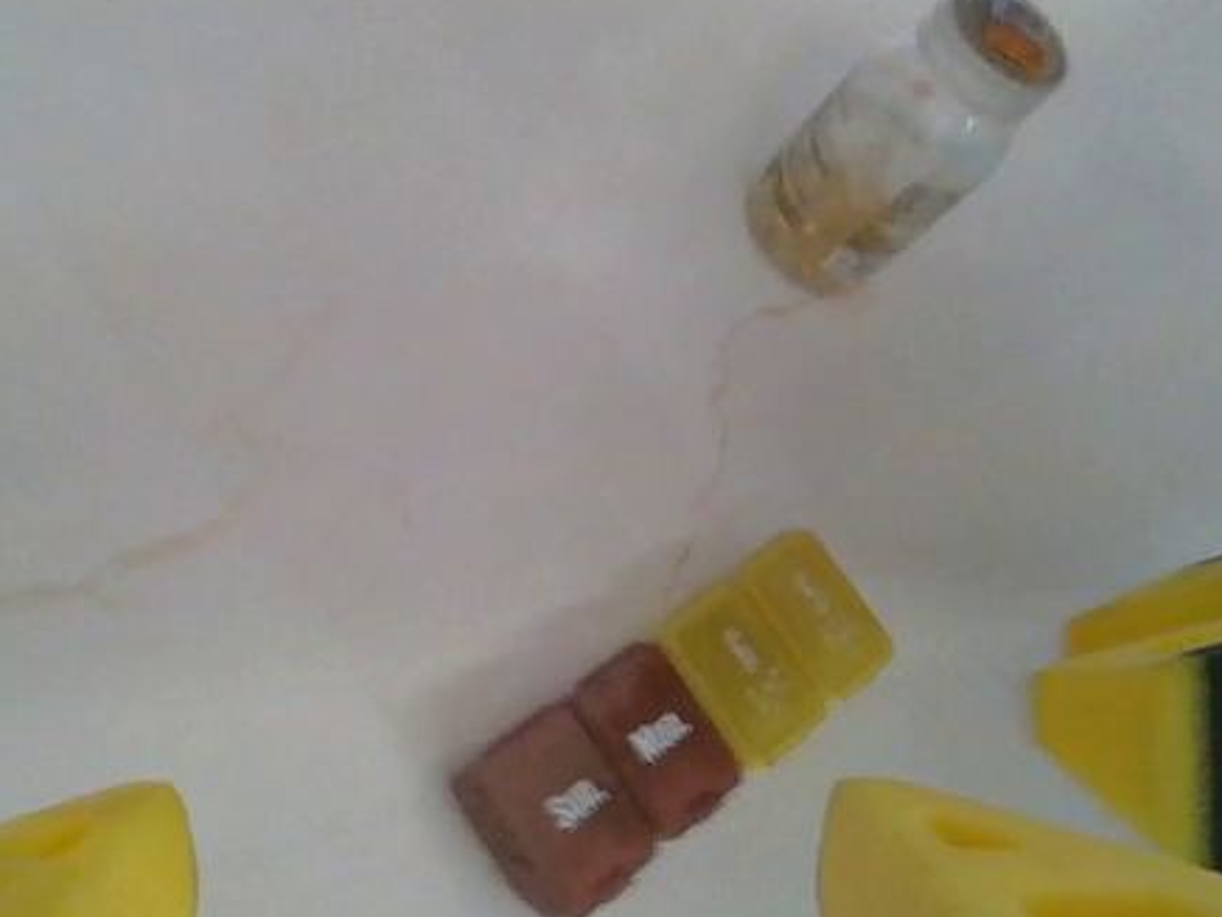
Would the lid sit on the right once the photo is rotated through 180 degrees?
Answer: no
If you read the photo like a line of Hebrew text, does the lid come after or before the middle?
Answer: before
